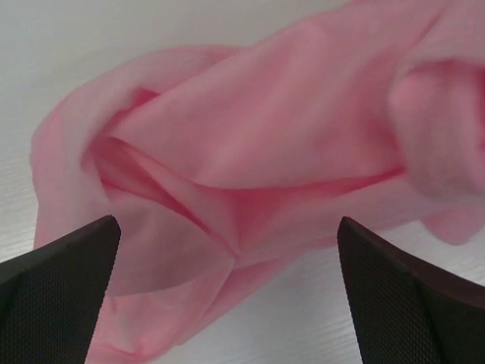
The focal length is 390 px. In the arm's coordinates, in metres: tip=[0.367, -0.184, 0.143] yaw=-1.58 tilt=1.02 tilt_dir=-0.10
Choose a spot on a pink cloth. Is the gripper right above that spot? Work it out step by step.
Pink cloth: pixel (399, 107)
Spot straight below the gripper: (210, 226)
Error right in the picture ≈ 0.093 m
Error up in the picture ≈ 0.063 m
Picture right, in the arm's axes = (cos(yaw), sin(yaw)) = (cos(-1.58), sin(-1.58)) = (-0.009, -1.000)
Picture up, in the arm's axes = (-sin(yaw), cos(yaw)) = (1.000, -0.009)
Move = error right * picture right + error up * picture up = 0.093 * (-0.009, -1.000) + 0.063 * (1.000, -0.009) = (0.062, -0.094) m
New position = tip + move = (0.367, -0.184) + (0.062, -0.094) = (0.429, -0.278) m
Length of the move = sqrt(0.062^2 + (-0.094)^2) = 0.113 m
Lined up (within 0.02 m)? 0.113 >= 0.02, so no
